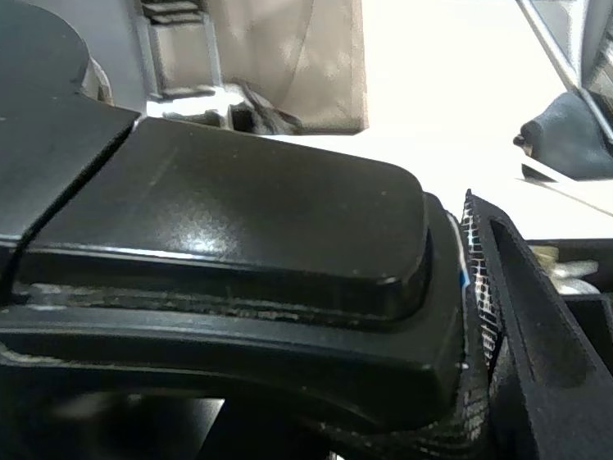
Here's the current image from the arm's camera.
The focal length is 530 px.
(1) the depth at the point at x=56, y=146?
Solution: The camera sees the point at x=56, y=146 at a depth of 7.3 cm.
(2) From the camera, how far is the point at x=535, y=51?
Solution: The point at x=535, y=51 lies at roughly 68.2 cm from the camera.
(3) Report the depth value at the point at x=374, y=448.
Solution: The scene depth at the point at x=374, y=448 is 6.7 cm.
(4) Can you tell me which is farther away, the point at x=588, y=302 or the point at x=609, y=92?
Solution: Of the point at x=588, y=302 and the point at x=609, y=92, the more distant from the viewpoint is the point at x=609, y=92.
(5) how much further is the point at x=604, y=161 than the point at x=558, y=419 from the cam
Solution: Depth-wise, the point at x=604, y=161 exceeds the point at x=558, y=419 by 41.9 cm.
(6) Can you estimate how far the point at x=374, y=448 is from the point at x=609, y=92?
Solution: The Euclidean distance from the point at x=609, y=92 to the point at x=374, y=448 measures 53.2 cm.
